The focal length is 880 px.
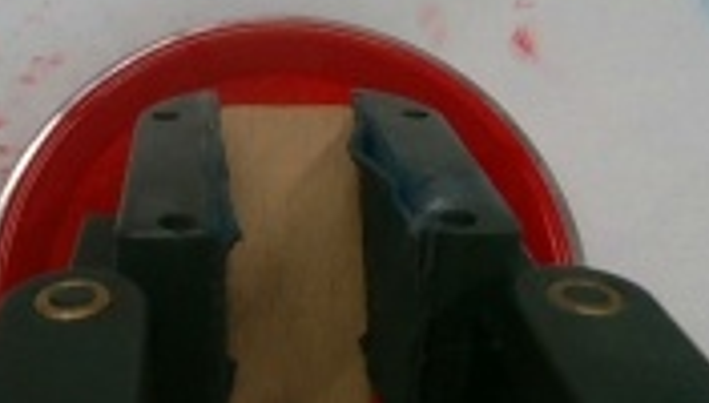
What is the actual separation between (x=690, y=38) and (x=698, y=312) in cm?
4.3

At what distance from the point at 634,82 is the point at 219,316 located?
0.282 feet

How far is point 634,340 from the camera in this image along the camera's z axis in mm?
76

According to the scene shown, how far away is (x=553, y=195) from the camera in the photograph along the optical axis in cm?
12.0

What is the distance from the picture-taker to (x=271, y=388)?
10.0 cm

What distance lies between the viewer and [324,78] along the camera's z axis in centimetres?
12.2

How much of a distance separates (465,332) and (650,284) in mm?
56

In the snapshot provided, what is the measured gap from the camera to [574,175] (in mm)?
136

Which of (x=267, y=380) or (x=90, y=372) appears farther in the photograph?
(x=267, y=380)

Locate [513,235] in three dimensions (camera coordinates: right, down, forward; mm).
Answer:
(15, 3, 86)

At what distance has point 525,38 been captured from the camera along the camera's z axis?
0.142m

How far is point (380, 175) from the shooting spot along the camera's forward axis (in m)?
0.097

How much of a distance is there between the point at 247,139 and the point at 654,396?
58mm

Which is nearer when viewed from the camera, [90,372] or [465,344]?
[90,372]

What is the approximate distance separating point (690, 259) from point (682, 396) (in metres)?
0.069

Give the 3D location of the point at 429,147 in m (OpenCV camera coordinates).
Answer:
(0.008, -0.006, 0.099)

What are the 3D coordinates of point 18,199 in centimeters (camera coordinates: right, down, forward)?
(-4.5, 0.0, 11.1)

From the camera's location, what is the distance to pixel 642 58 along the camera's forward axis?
143mm

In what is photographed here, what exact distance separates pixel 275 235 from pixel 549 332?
0.126 feet

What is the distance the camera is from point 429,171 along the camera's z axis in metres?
0.094
